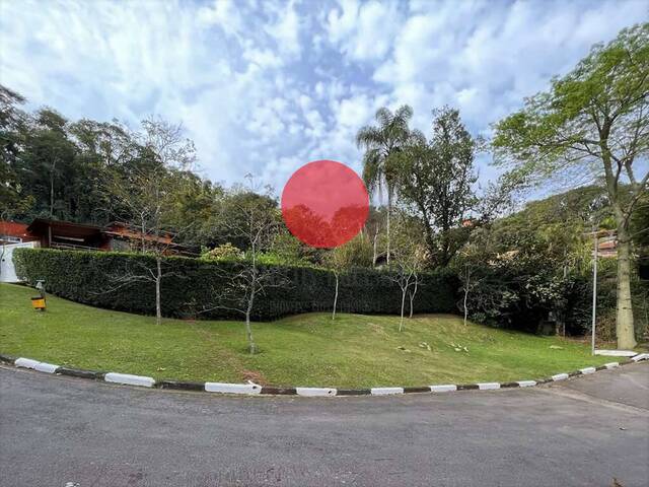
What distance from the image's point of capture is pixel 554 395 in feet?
25.4

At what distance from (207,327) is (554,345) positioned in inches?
600

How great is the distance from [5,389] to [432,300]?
18792 mm

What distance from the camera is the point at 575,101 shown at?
14.8 meters

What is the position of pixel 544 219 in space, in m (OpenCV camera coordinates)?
(11.62, -1.26, 19.75)

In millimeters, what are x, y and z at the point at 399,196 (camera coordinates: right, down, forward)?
(4596, -2908, 23016)

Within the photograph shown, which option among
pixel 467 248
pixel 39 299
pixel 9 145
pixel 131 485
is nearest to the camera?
pixel 131 485

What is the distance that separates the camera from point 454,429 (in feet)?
15.6

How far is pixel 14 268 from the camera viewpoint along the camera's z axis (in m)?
16.0

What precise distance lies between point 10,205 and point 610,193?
28417mm

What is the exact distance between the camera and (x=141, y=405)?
4.88 meters

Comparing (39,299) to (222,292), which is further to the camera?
(222,292)

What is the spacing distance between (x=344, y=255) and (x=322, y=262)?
1967mm

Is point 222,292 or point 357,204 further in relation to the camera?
point 357,204

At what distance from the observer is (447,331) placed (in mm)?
17719

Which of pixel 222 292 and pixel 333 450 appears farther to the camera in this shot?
pixel 222 292

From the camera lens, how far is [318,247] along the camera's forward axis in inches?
992

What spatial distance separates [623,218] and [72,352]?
20.2m

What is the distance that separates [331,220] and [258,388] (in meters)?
16.9

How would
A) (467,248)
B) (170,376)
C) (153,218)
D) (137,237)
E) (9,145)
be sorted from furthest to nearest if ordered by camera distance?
(9,145) → (467,248) → (137,237) → (153,218) → (170,376)

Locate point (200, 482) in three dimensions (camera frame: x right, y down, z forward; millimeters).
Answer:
(-966, 1857, 2902)

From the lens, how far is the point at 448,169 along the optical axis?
2155cm

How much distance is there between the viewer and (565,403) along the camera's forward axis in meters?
7.00
